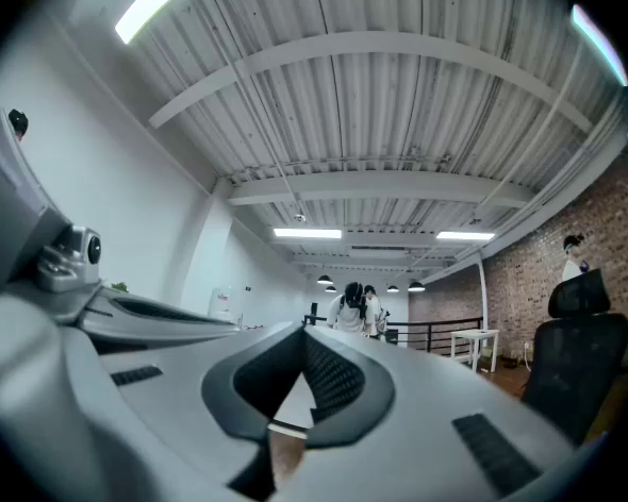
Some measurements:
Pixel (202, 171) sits 2.00 metres from the camera.
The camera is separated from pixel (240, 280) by 3.25 metres.
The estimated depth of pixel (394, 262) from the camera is 5.12 metres.
